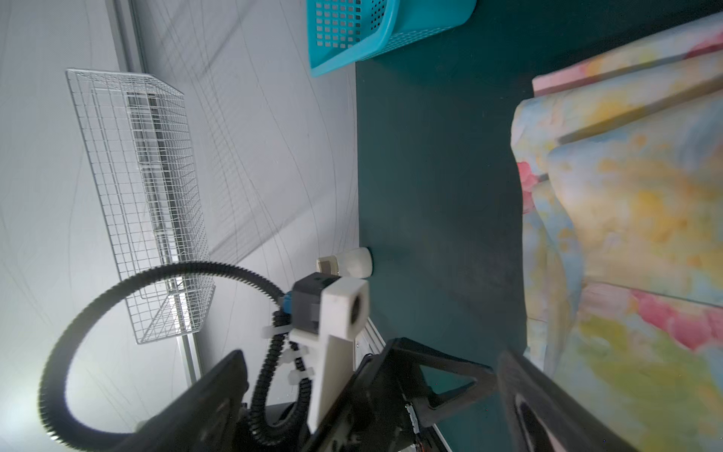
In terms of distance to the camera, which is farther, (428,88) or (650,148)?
(428,88)

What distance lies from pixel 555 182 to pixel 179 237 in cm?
61.7

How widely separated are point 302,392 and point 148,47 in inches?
23.03

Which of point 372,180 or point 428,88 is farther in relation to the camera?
point 372,180

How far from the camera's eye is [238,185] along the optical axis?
1.785ft

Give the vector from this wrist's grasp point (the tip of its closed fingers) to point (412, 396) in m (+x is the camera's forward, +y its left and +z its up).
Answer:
(0.120, -0.037, -0.090)

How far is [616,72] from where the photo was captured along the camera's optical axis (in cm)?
14.4

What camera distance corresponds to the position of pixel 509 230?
0.757 ft

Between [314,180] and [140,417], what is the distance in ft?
2.151

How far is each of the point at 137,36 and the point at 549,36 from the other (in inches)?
23.88

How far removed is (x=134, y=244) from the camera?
48.1cm

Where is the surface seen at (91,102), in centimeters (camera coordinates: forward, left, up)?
(42.6, 46.9, 18.6)

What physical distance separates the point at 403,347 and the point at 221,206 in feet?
1.621

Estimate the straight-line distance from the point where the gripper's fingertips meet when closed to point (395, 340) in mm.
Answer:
144

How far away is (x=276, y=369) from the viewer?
0.606 feet

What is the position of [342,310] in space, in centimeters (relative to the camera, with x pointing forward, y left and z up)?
(15.6, 1.7, -5.2)

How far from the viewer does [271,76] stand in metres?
0.511

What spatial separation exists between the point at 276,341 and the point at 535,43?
0.286 meters

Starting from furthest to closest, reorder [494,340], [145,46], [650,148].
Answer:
[145,46] > [494,340] > [650,148]

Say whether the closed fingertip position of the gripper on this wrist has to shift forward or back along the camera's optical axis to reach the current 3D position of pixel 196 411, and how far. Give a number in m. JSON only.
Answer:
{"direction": "back", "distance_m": 0.024}

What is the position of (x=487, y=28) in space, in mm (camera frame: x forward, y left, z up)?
(232, -108, 164)

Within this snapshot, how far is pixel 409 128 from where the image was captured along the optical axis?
368mm

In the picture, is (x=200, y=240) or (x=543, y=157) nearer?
(x=543, y=157)

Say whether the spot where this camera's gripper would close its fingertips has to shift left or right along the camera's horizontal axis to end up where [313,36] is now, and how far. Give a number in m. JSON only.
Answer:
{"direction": "left", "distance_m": 0.095}

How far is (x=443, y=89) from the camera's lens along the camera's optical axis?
11.57 inches

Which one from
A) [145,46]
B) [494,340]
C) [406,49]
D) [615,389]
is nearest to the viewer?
[615,389]

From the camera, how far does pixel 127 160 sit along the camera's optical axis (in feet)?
1.505
